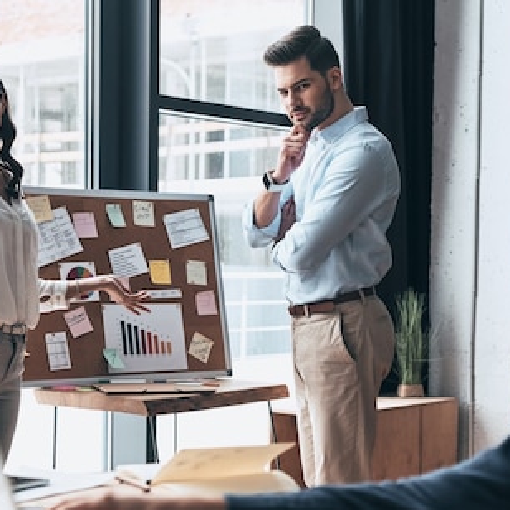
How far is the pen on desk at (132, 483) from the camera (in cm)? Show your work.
Endpoints: (115, 476), (149, 488)
Physical span ≈ 5.5 cm
Span in pixels = sqrt((149 - 115)^2 + (488 - 476)^2) = 36 px
Focal length ≈ 1220 px
Depth = focal length * physical span / span in pixels = 1220 * 5.5 / 36 = 186.4 cm
